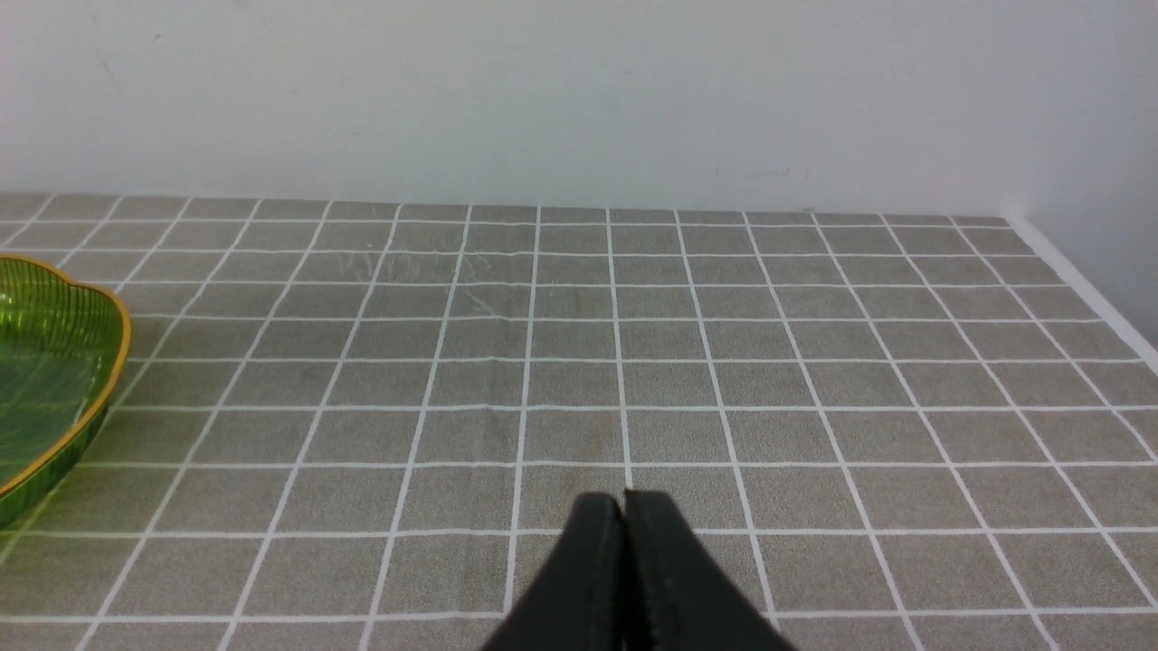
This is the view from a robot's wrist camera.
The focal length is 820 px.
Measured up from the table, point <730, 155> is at 4.6 cm.
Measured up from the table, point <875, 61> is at 11.9 cm.
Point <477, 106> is 7.5 cm above the table.
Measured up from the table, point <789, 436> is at 0.0 cm.
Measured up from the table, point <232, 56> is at 10.1 cm.
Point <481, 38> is 12.1 cm above the table.
